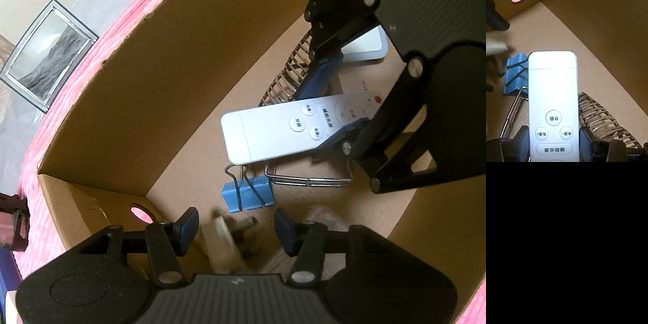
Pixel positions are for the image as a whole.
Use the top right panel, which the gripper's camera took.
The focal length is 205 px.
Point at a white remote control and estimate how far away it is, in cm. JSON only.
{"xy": [553, 101], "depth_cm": 14.3}
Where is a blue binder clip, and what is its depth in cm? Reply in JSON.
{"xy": [515, 75], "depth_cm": 20.1}
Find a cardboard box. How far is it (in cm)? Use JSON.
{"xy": [637, 46], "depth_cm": 15.6}
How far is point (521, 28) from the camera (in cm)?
23.6
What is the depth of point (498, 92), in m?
0.204
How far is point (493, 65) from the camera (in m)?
0.207
